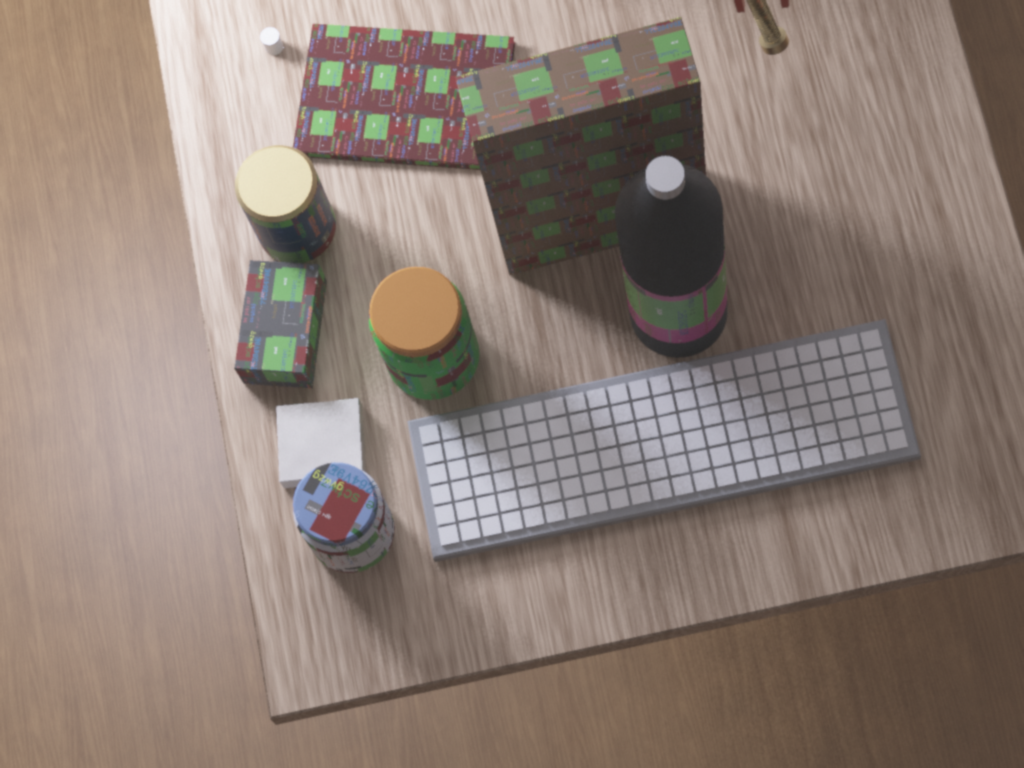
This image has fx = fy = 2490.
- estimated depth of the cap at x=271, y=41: 2.34 meters.
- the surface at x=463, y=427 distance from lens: 2.21 meters.
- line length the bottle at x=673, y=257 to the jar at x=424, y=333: 0.24 meters.
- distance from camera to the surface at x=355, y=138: 2.31 meters.
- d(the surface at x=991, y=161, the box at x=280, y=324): 0.66 meters.
